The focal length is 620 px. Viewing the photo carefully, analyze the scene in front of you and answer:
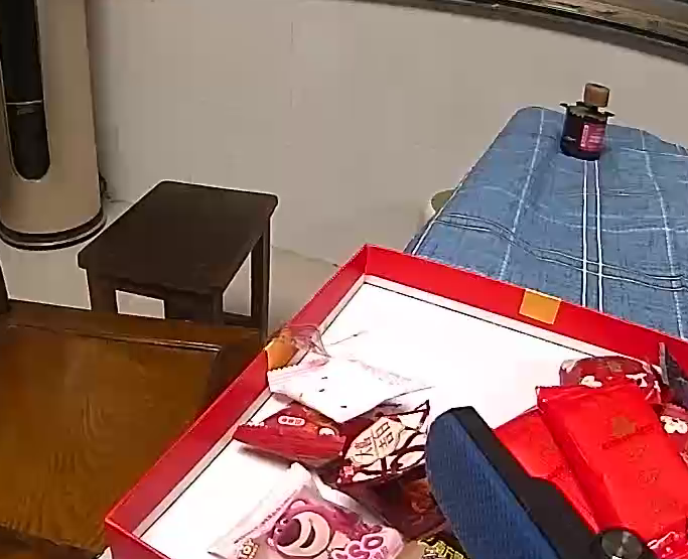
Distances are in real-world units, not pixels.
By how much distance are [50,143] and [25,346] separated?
122.7 cm

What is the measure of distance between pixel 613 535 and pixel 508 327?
31.6 centimetres

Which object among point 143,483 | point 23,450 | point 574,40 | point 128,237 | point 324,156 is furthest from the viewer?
point 324,156

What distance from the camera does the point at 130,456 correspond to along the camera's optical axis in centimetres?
60.8

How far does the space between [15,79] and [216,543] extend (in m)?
1.746

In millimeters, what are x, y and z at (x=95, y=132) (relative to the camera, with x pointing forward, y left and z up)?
(2059, 882, 532)

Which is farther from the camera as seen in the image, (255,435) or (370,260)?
(370,260)

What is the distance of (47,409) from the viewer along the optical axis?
0.638 m

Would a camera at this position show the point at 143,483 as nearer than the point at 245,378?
Yes

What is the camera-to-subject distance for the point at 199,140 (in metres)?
1.915

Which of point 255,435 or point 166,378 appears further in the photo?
point 166,378

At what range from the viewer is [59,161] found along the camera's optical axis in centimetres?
177.5

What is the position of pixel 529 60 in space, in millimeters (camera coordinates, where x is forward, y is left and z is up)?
(1437, -487, 517)

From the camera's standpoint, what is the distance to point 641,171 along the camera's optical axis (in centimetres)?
66.5

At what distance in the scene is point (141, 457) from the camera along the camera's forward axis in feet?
1.997

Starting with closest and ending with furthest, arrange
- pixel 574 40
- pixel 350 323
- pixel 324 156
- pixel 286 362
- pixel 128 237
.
pixel 286 362 < pixel 350 323 < pixel 128 237 < pixel 574 40 < pixel 324 156

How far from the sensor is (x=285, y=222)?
1.934 metres

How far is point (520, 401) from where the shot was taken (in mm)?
334

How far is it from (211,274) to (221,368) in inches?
10.45

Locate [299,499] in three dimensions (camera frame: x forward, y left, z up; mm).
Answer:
(238, 14, -87)

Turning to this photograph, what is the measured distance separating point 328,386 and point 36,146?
1746 mm

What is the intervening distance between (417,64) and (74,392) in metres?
1.237

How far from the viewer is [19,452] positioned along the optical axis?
576 mm
